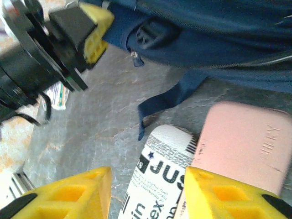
the pink case at (242, 146) sideways correction: 0.08 m right.
the pink case at (242, 146) z-depth: 0.14 m.
the white printed tube at (159, 183) from gripper fingertips: 0.10 m.
